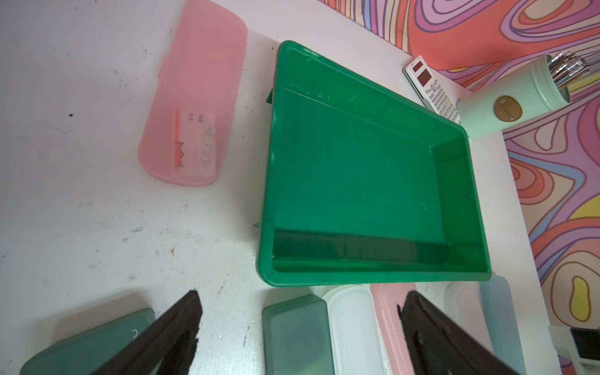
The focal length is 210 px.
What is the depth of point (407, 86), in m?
0.45
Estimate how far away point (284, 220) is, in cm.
25.2
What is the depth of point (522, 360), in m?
0.39
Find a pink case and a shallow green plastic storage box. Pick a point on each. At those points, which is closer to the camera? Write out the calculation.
Pink case: at (182, 149), depth ≈ 20.7 cm
Shallow green plastic storage box: at (372, 214), depth ≈ 31.6 cm
Comparison: 20.7 < 31.6
Answer: pink case
